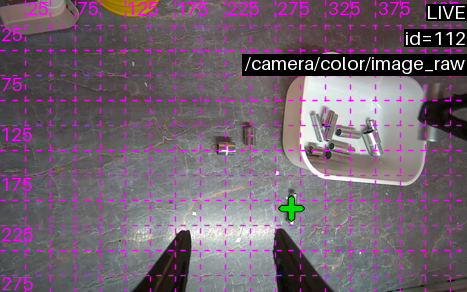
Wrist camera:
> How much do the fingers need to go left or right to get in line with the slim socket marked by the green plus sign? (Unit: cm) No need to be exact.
10 right
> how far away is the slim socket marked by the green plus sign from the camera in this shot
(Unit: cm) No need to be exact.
28
